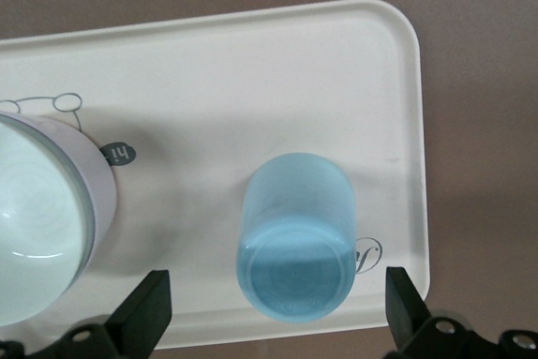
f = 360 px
Should a rope on the tray near x=188, y=103 be pulled leftwards to centre it in the frame? -> No.
Is a left pan the correct fix for the tray near x=188, y=103 being off-centre? -> Yes.
